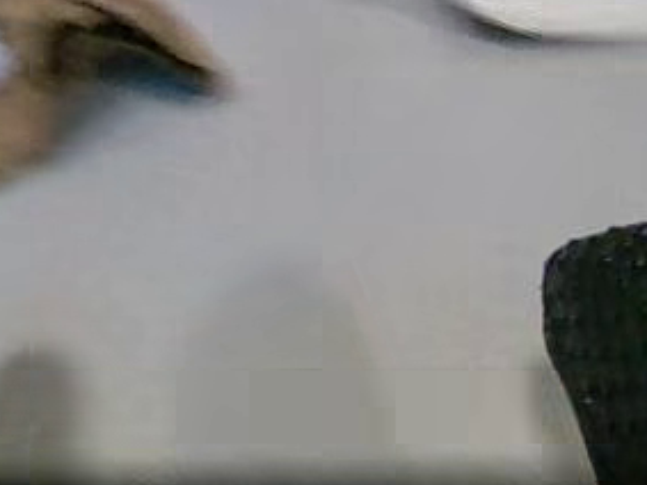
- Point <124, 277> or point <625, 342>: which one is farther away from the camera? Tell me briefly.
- Point <124, 277>, I'd say.
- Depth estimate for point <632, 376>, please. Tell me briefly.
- About 91 millimetres.
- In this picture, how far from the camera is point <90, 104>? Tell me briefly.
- Its depth is about 190 millimetres.
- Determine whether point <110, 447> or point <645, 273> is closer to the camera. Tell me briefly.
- Point <645, 273> is nearer.
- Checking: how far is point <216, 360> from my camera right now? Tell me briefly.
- That's 150 millimetres.
